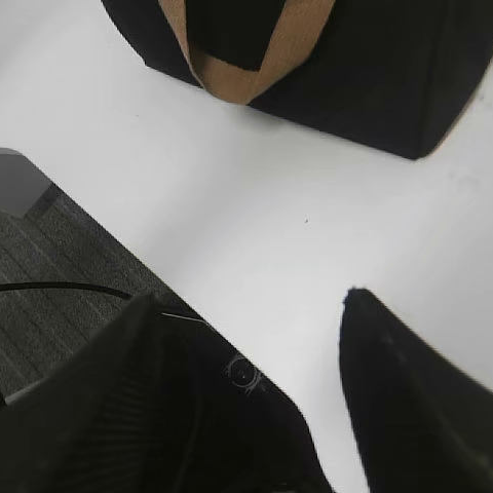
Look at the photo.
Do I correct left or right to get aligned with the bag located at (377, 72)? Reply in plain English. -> To bring the tool in line with the bag located at (377, 72), nudge it right.
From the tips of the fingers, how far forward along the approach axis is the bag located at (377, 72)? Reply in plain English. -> The gripper's remaining advance to be level with the bag located at (377, 72) is 186 mm.
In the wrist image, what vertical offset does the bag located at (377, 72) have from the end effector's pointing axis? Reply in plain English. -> To bring the jaws onto the bag located at (377, 72) vertically in the wrist view, the gripper should travel 36 mm up.
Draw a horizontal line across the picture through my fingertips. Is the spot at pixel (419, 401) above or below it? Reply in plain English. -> The spot at pixel (419, 401) appears below the fingertips in the picture.
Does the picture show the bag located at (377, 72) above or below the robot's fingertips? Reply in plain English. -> The bag located at (377, 72) appears above the robot's fingertips in the picture.
